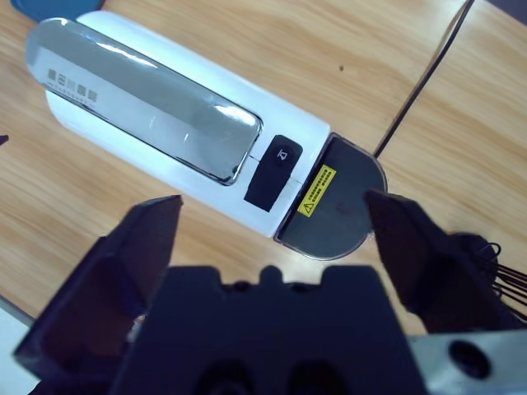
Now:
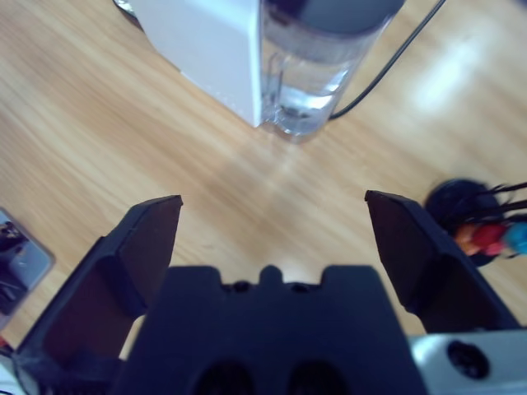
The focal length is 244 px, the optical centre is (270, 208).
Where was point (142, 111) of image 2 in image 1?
[185, 215]
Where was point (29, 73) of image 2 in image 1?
[85, 195]
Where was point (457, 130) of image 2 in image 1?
[456, 188]
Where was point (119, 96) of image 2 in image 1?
hidden
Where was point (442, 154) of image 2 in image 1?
[441, 212]
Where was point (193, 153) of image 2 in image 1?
[232, 243]
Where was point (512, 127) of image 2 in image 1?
[513, 175]
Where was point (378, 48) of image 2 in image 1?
[378, 119]
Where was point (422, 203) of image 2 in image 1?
hidden
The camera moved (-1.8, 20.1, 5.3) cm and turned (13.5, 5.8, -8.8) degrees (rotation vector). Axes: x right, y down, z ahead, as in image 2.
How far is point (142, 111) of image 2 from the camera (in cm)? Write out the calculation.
Same point in image 1: (185, 215)
Lens distortion: small
With the camera's turn undone = (185, 215) rotated by (-13.5, -5.8, 8.8) degrees = (148, 259)
Parallax in y = 259 − 111 = 148 px
Pixels from centre = 259 − 208 = 51 px
Depth = (focal length × move down − pixels from centre × move ahead) / parallax = (244 × 20.1 − 51 × 5.3) / 148 = (4904.4 − 270.3) / 148 = 4634.1 / 148 = 31.3 cm
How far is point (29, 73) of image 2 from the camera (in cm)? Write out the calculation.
Same point in image 1: (85, 195)
Lens distortion: too large to triangulate
Estimated depth ≈ 31.3 cm
